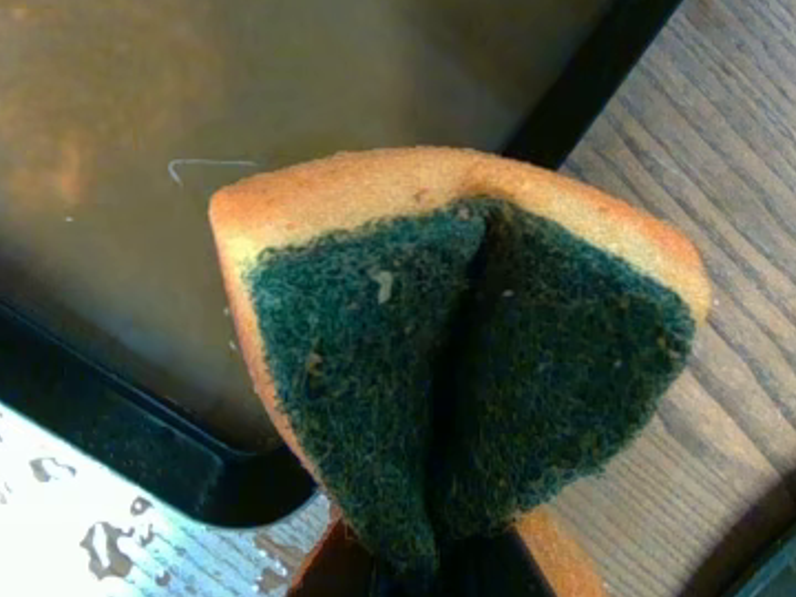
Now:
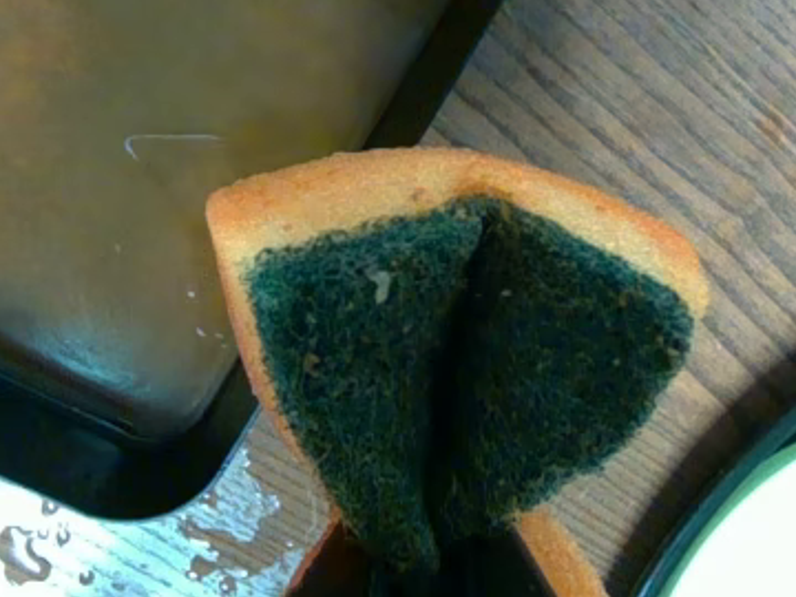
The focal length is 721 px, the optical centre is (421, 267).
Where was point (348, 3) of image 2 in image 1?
[468, 66]
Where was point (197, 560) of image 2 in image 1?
[267, 573]
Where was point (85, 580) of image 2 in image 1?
[160, 580]
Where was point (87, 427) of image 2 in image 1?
[186, 436]
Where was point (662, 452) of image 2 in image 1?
[716, 513]
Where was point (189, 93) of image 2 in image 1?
[315, 135]
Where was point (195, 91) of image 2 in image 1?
[321, 134]
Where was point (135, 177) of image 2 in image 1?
hidden
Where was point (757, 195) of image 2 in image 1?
out of view
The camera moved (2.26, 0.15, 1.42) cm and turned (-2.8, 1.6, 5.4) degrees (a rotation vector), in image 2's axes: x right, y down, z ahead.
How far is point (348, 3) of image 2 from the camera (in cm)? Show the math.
Same point in image 1: (468, 66)
Lens distortion: small
Corrected for the turn = (468, 66) rotated by (2.8, -1.6, -5.4) degrees = (427, 25)
Parallax in x = 427 - 348 = 79 px
Pixels from centre = 427 - 421 = 6 px
Depth = (focal length · move right - pixels from centre · move ahead) / parallax = (721 · 2.26 - 6 · 1.42) / 79 = (1629.46 - 8.52) / 79 = 1620.94 / 79 = 20.5 cm
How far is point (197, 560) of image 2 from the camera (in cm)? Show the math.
Same point in image 1: (267, 573)
Lens distortion: small
Corrected for the turn = (267, 573) rotated by (2.8, -1.6, -5.4) degrees = (277, 548)
Parallax in x = 277 - 197 = 80 px
Pixels from centre = 277 - 421 = -144 px
Depth = (focal length · move right - pixels from centre · move ahead) / parallax = (721 · 2.26 - (-144) · 1.42) / 80 = (1629.46 - (-204.48)) / 80 = 1833.94 / 80 = 22.9 cm
